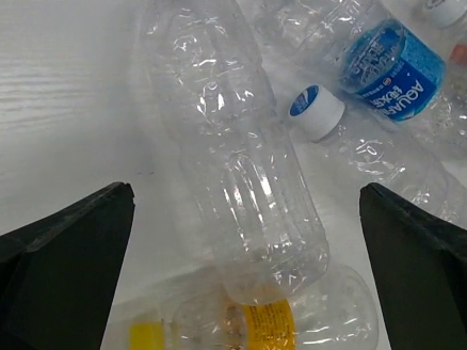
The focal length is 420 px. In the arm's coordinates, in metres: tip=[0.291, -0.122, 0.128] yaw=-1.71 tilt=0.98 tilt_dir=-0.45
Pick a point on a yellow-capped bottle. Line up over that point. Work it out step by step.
Yellow-capped bottle: at (250, 333)
Spot straight below the gripper: (173, 171)
Gap right in the picture: about 0.032 m
Gap up in the picture: about -0.087 m
Picture right, in the arm's axes = (cos(yaw), sin(yaw)) = (cos(-1.71), sin(-1.71)) = (-0.139, -0.990)
Picture up, in the arm's axes = (-sin(yaw), cos(yaw)) = (0.990, -0.139)
Move = gap right * picture right + gap up * picture up = 0.032 * (-0.139, -0.990) + (-0.087) * (0.990, -0.139) = (-0.091, -0.020) m
Target = tip + move = (0.291, -0.122) + (-0.091, -0.020) = (0.200, -0.142) m
Length of the move = sqrt((-0.091)^2 + (-0.020)^2) = 0.093 m
Lined up before moving (within 0.02 m)? 0.093 >= 0.02, so no
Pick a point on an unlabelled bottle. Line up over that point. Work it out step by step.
Unlabelled bottle: at (228, 145)
Spot straight below the gripper: (173, 171)
Gap right in the picture: about 0.021 m
Gap up in the picture: about 0.015 m
Picture right, in the arm's axes = (cos(yaw), sin(yaw)) = (cos(-1.71), sin(-1.71)) = (-0.139, -0.990)
Picture up, in the arm's axes = (-sin(yaw), cos(yaw)) = (0.990, -0.139)
Move = gap right * picture right + gap up * picture up = 0.021 * (-0.139, -0.990) + 0.015 * (0.990, -0.139) = (0.012, -0.023) m
Target = tip + move = (0.291, -0.122) + (0.012, -0.023) = (0.303, -0.145) m
Length of the move = sqrt(0.012^2 + (-0.023)^2) = 0.026 m
Lined up before moving (within 0.02 m)? 0.026 >= 0.02, so no
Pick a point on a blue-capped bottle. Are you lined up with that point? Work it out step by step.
Blue-capped bottle: at (388, 168)
Spot straight below the gripper: (173, 171)
Gap right in the picture: about 0.135 m
Gap up in the picture: about 0.001 m
Picture right, in the arm's axes = (cos(yaw), sin(yaw)) = (cos(-1.71), sin(-1.71)) = (-0.139, -0.990)
Picture up, in the arm's axes = (-sin(yaw), cos(yaw)) = (0.990, -0.139)
Move = gap right * picture right + gap up * picture up = 0.135 * (-0.139, -0.990) + 0.001 * (0.990, -0.139) = (-0.018, -0.134) m
Target = tip + move = (0.291, -0.122) + (-0.018, -0.134) = (0.273, -0.256) m
Length of the move = sqrt((-0.018)^2 + (-0.134)^2) = 0.135 m
Lined up (within 0.02 m)? 0.135 >= 0.02, so no
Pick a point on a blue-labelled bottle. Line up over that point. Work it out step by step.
Blue-labelled bottle: at (377, 56)
Spot straight below the gripper: (173, 171)
Gap right in the picture: about 0.115 m
Gap up in the picture: about 0.071 m
Picture right, in the arm's axes = (cos(yaw), sin(yaw)) = (cos(-1.71), sin(-1.71)) = (-0.139, -0.990)
Picture up, in the arm's axes = (-sin(yaw), cos(yaw)) = (0.990, -0.139)
Move = gap right * picture right + gap up * picture up = 0.115 * (-0.139, -0.990) + 0.071 * (0.990, -0.139) = (0.054, -0.124) m
Target = tip + move = (0.291, -0.122) + (0.054, -0.124) = (0.345, -0.246) m
Length of the move = sqrt(0.054^2 + (-0.124)^2) = 0.135 m
Lined up before moving (within 0.02 m)? 0.135 >= 0.02, so no
